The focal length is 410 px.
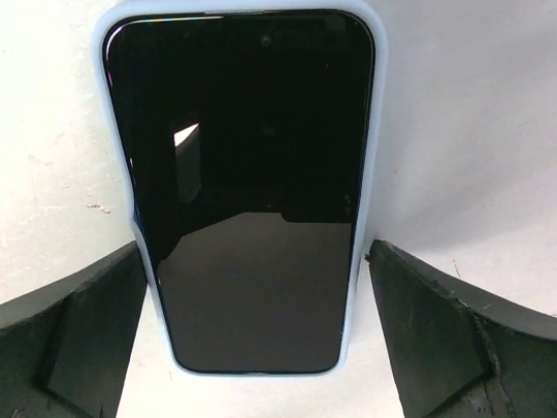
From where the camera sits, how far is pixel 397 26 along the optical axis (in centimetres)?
11.0

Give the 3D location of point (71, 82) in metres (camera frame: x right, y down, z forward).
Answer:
(-0.062, -0.038, 0.117)

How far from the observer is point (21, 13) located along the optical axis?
4.16 inches

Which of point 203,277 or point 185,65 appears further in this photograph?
point 203,277

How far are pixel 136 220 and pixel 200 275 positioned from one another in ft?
0.100

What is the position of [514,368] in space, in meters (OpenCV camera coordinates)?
(0.038, 0.026, 0.067)

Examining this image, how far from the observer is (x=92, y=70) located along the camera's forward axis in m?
0.115

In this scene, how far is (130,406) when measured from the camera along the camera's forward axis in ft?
0.712

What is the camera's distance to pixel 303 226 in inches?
5.23

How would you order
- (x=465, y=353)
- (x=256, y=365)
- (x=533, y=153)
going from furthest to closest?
(x=256, y=365) → (x=533, y=153) → (x=465, y=353)

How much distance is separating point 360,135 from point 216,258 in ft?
0.209

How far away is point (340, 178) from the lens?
123mm

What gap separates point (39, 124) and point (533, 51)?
0.149 meters

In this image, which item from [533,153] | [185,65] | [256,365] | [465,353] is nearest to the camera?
[465,353]

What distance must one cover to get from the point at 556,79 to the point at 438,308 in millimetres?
79

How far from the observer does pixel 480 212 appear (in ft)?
0.478

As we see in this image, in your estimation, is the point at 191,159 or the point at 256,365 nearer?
the point at 191,159

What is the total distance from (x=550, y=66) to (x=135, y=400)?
9.15 inches

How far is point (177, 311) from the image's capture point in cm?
15.5

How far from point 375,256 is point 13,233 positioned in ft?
0.445

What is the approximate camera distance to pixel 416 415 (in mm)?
108

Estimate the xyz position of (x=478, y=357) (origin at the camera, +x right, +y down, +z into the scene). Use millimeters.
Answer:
(37, 28, 77)
